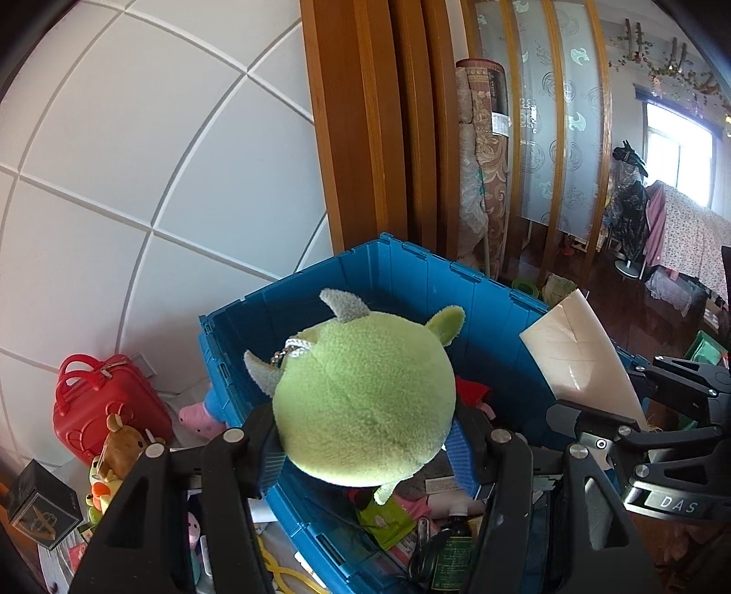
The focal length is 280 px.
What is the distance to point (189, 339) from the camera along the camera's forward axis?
25.36 inches

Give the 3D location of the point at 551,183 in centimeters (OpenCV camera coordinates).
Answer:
(88.2, -60.8, 102.2)

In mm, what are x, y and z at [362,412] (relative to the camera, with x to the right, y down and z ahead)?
(-1, 29, 77)

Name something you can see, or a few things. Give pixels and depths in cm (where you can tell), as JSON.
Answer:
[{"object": "blue plastic crate", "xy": [411, 273], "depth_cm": 55.2}, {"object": "green plush monster", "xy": [365, 402], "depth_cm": 7.8}, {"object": "white cardboard tube", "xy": [580, 352]}]

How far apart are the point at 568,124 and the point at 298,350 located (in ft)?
4.581

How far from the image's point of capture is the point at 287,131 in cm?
58.7

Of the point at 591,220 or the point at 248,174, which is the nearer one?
the point at 248,174

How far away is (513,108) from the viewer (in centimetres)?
86.2

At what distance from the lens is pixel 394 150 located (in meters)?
0.646

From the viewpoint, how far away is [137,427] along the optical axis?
428 mm

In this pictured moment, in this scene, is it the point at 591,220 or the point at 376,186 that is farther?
the point at 591,220

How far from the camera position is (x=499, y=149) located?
0.907m

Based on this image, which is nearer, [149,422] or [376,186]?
[149,422]

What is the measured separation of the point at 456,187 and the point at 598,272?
9.256ft

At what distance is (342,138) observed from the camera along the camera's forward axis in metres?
0.581

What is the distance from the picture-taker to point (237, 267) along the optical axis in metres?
0.670

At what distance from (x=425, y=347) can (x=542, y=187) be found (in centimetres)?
142.3

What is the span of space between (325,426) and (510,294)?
396 millimetres
